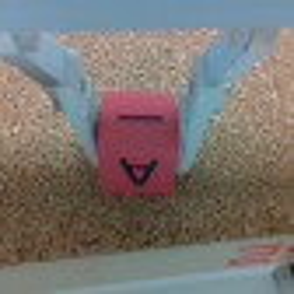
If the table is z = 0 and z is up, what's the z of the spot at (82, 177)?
Approximately 0.0 cm.

